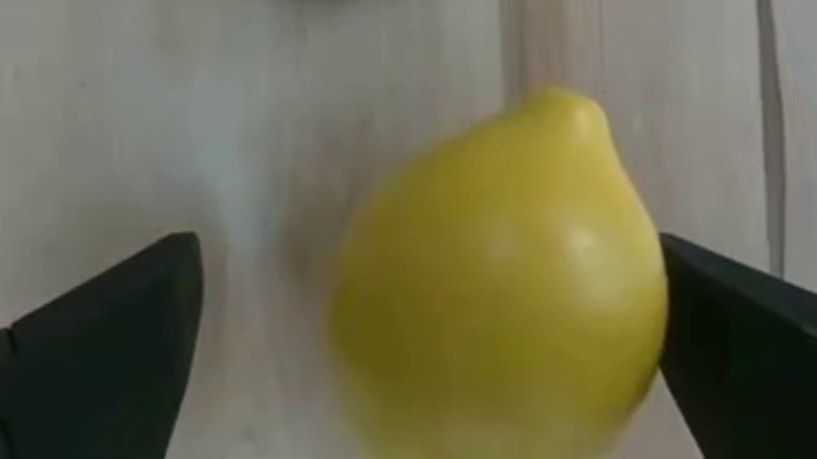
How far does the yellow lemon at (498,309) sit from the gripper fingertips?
Looks like 3.0 centimetres.
